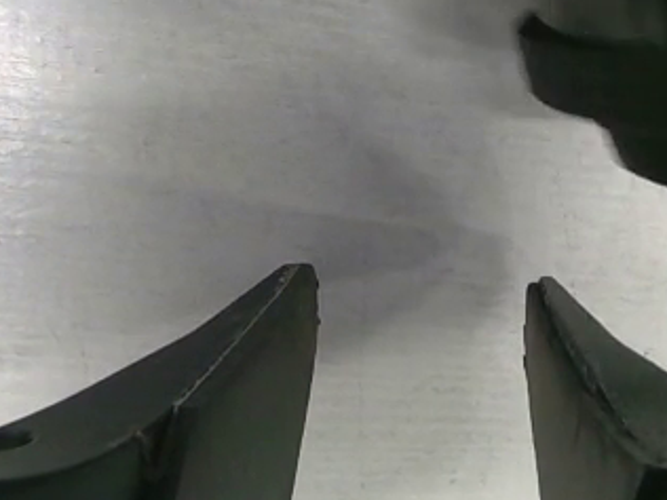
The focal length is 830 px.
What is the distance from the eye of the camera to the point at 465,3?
5.54 inches

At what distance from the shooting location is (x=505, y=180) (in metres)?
0.158

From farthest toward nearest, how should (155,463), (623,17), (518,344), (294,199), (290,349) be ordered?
(518,344), (294,199), (290,349), (623,17), (155,463)

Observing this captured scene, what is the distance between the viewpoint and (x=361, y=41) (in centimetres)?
14.1

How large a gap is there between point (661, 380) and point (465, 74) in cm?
7.3

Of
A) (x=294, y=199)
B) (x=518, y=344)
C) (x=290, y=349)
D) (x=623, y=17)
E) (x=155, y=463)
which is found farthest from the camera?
(x=518, y=344)

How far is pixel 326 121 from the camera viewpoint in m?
0.146

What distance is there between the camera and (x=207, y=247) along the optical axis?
0.153 meters

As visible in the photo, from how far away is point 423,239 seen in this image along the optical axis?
16.0cm

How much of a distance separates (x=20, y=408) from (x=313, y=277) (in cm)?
5.8

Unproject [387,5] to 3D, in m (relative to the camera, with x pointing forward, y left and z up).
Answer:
(0.139, -0.009, 0.042)

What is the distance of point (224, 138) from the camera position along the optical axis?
144mm

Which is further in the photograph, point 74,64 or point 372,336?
point 372,336

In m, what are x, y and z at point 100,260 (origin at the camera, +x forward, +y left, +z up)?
(0.150, 0.040, -0.002)

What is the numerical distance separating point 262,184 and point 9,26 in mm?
47

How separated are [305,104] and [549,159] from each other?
0.161 feet

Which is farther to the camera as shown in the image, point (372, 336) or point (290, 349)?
point (372, 336)

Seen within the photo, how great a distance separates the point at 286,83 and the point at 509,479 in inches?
4.24

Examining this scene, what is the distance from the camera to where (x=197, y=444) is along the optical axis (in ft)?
0.285

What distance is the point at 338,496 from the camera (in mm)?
184

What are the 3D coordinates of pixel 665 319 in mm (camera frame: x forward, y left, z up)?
(180, -75, -16)

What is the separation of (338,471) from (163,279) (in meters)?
0.059

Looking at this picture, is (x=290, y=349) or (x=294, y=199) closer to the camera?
(x=290, y=349)
